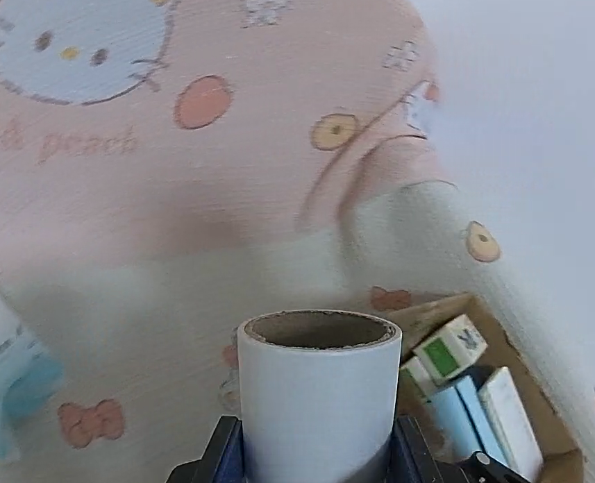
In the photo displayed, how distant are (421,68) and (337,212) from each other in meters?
0.27

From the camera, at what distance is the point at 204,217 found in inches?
19.85

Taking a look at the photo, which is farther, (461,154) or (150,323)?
(461,154)

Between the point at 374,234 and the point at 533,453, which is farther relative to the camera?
the point at 374,234

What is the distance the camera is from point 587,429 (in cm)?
38.2

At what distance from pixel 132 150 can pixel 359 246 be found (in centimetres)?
32.4

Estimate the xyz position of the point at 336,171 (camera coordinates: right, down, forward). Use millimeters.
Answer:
(54, -100, 600)

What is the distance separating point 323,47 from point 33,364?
454 mm

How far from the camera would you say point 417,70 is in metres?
0.60

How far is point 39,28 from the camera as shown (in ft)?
0.88

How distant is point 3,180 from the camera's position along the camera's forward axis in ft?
0.99

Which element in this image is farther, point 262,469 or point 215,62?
point 215,62

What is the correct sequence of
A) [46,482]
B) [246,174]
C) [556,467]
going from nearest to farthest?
[46,482] → [556,467] → [246,174]

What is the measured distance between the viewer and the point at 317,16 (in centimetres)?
45.1

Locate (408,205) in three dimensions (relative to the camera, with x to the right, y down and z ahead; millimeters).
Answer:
(144, -50, 546)

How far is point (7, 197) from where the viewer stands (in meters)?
0.31

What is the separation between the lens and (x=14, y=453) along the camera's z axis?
210mm

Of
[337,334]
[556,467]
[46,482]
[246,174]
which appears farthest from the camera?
[246,174]

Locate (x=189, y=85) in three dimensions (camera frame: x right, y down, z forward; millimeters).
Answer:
(-112, -166, 416)

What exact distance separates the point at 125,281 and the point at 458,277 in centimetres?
38.2

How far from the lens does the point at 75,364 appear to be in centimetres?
29.4

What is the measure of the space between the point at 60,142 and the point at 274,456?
352mm

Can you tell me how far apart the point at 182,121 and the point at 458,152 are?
415mm
